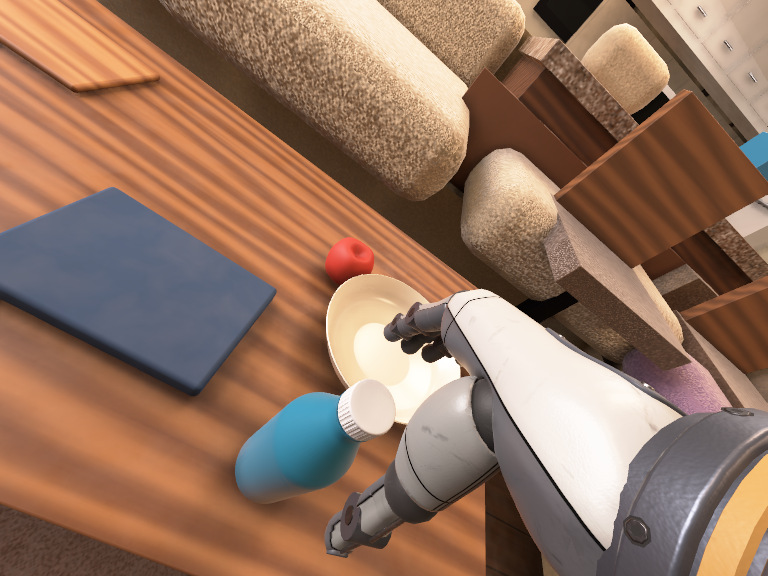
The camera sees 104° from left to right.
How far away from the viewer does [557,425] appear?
68mm

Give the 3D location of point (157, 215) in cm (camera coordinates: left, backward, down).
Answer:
(28.1, -37.4, -9.0)

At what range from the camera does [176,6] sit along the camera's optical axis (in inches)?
26.09

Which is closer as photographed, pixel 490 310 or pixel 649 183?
pixel 490 310

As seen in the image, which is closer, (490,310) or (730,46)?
(490,310)

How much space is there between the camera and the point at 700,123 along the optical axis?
0.71 metres

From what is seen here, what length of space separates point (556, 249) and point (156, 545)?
2.721 feet

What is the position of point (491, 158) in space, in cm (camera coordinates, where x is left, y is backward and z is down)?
(-36.4, -102.0, -43.8)

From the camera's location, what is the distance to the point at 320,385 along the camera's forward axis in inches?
15.74

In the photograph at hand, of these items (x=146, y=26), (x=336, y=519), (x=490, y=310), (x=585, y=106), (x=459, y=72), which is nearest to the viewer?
(x=490, y=310)

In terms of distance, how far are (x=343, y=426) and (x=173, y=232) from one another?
340mm

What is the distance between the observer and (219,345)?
0.33m

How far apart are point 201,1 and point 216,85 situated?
51.6cm

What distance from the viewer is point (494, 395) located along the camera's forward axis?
8.6cm

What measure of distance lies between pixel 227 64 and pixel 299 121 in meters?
0.29

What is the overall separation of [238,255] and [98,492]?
0.953ft

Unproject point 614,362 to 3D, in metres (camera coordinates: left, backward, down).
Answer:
(-0.824, -1.078, 0.266)

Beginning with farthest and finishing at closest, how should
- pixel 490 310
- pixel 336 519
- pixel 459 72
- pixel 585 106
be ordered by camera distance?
pixel 459 72 → pixel 585 106 → pixel 336 519 → pixel 490 310

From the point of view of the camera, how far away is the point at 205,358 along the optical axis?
12.41 inches

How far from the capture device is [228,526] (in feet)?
0.90

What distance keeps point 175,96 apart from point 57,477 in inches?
23.87

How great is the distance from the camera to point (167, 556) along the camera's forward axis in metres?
0.24

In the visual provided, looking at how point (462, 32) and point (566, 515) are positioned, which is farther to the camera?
point (462, 32)
